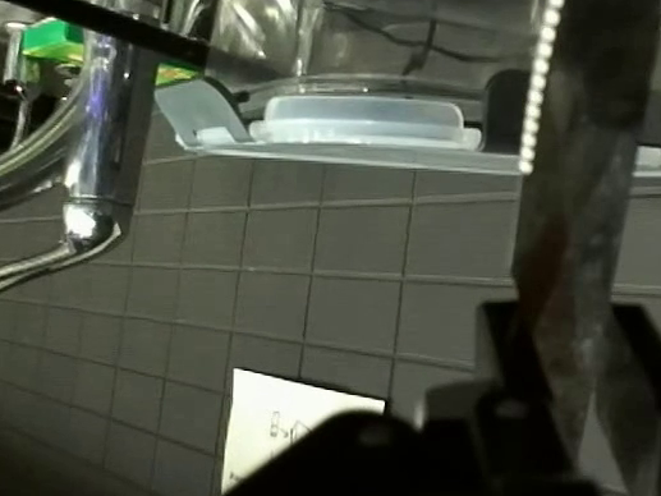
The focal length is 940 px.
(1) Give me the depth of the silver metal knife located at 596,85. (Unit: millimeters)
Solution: 134 mm
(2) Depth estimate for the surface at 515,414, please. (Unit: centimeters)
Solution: 12.2 cm
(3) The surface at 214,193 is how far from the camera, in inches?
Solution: 30.2 in
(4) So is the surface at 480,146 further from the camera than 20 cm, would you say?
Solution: Yes
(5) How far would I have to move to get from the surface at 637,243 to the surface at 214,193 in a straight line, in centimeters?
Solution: 41.4 cm
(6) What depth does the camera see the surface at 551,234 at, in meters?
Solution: 0.152 m
